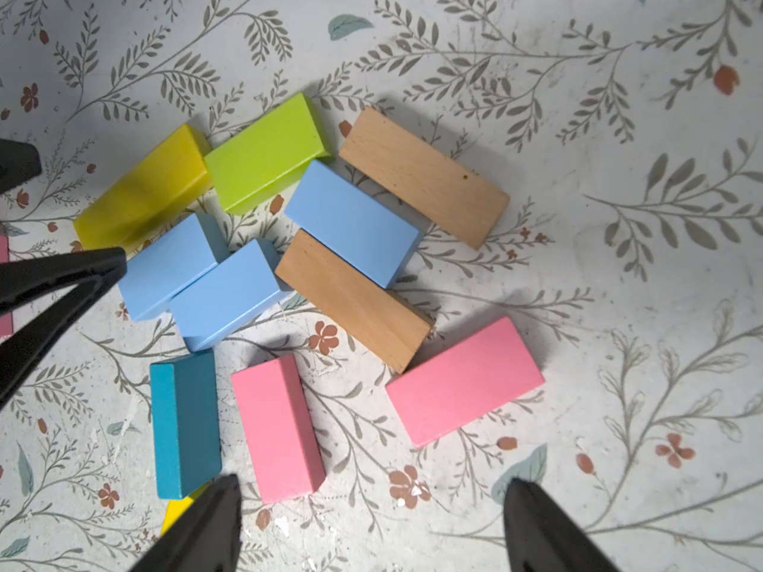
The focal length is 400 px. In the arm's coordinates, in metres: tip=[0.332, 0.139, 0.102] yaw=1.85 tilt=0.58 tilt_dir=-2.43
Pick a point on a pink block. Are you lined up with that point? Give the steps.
Pink block: pixel (484, 372)
Where the gripper would land: (429, 414)
Offset right in the picture: about 0.023 m
Offset up in the picture: about 0.017 m
Picture right, in the arm's axes = (cos(yaw), sin(yaw)) = (cos(1.85), sin(1.85)) = (-0.276, 0.961)
Picture up, in the arm's axes = (-sin(yaw), cos(yaw)) = (-0.961, -0.276)
Move = offset right * picture right + offset up * picture up = 0.023 * (-0.276, 0.961) + 0.017 * (-0.961, -0.276) = (-0.023, 0.017) m
Target = tip + move = (0.332, 0.139) + (-0.023, 0.017) = (0.309, 0.156) m
Distance to move = sqrt((-0.023)^2 + 0.017^2) = 0.029 m
Lined up (within 0.02 m)? 0.029 >= 0.02, so no
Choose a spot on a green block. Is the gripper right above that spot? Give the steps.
Green block: pixel (261, 161)
Where the gripper would land: (429, 414)
Offset right in the picture: about -0.082 m
Offset up in the picture: about 0.109 m
Picture right, in the arm's axes = (cos(yaw), sin(yaw)) = (cos(1.85), sin(1.85)) = (-0.276, 0.961)
Picture up, in the arm's axes = (-sin(yaw), cos(yaw)) = (-0.961, -0.276)
Move = offset right * picture right + offset up * picture up = -0.082 * (-0.276, 0.961) + 0.109 * (-0.961, -0.276) = (-0.082, -0.109) m
Target = tip + move = (0.332, 0.139) + (-0.082, -0.109) = (0.250, 0.030) m
Distance to move = sqrt((-0.082)^2 + (-0.109)^2) = 0.136 m
Lined up (within 0.02 m)? 0.136 >= 0.02, so no
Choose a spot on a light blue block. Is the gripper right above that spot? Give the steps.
Light blue block: pixel (341, 215)
Where the gripper would land: (429, 414)
Offset right in the picture: about -0.040 m
Offset up in the picture: about 0.081 m
Picture right, in the arm's axes = (cos(yaw), sin(yaw)) = (cos(1.85), sin(1.85)) = (-0.276, 0.961)
Picture up, in the arm's axes = (-sin(yaw), cos(yaw)) = (-0.961, -0.276)
Move = offset right * picture right + offset up * picture up = -0.040 * (-0.276, 0.961) + 0.081 * (-0.961, -0.276) = (-0.067, -0.061) m
Target = tip + move = (0.332, 0.139) + (-0.067, -0.061) = (0.265, 0.078) m
Distance to move = sqrt((-0.067)^2 + (-0.061)^2) = 0.091 m
Lined up (within 0.02 m)? 0.091 >= 0.02, so no
